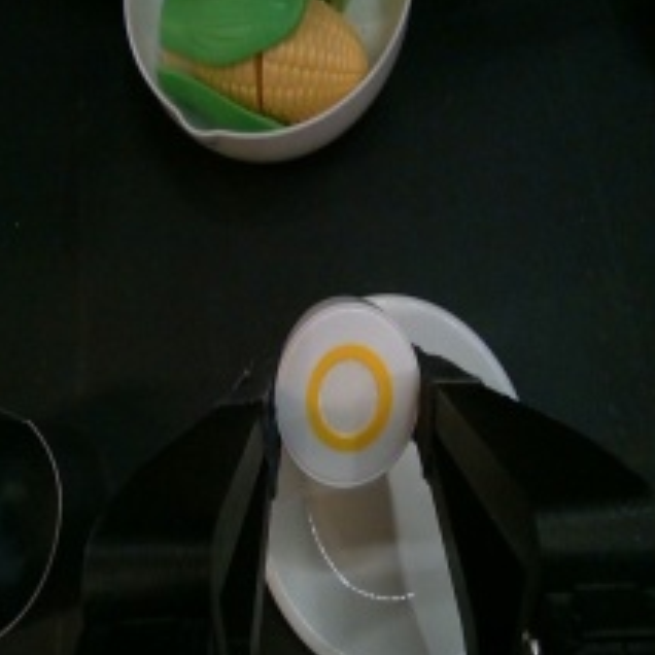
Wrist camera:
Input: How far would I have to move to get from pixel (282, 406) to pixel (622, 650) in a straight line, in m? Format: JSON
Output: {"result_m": 0.079}
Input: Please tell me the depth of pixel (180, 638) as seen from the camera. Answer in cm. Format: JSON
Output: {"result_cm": 7.0}
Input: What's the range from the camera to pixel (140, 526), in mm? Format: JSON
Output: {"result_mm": 73}
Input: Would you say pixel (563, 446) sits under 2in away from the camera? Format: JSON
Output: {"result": false}
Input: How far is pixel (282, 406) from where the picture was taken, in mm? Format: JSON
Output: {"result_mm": 124}
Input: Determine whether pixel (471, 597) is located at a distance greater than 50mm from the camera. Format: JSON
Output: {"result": true}
